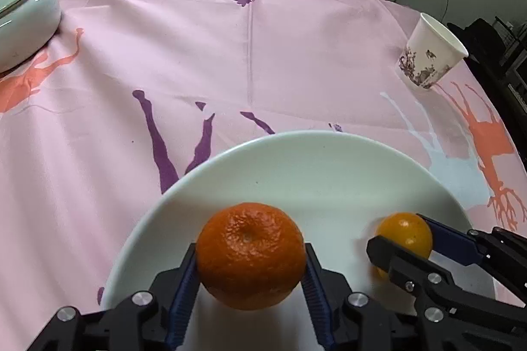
To crop this photo so the paper cup stays in but the mandarin at (249, 249) is cut off, which side should I trim from, right or left? Format: JSON Answer: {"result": "left"}
If the rule is 'grab the paper cup unless it is closer to the camera than the mandarin at (249, 249)', should the paper cup be grabbed? Format: JSON Answer: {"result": "yes"}
Is a right pan the correct fix for the paper cup being off-centre? Format: JSON Answer: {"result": "yes"}
